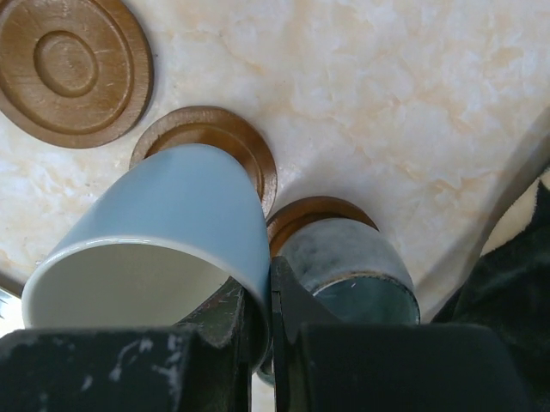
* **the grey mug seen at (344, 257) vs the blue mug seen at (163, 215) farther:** the grey mug
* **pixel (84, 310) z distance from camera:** 5 inches
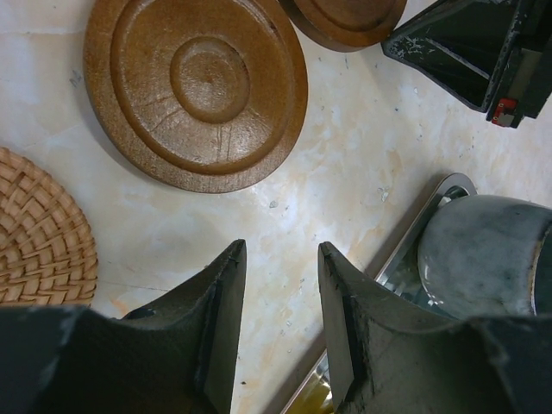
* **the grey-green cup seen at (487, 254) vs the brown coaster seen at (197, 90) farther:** the grey-green cup
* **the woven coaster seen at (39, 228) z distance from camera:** 5 inches
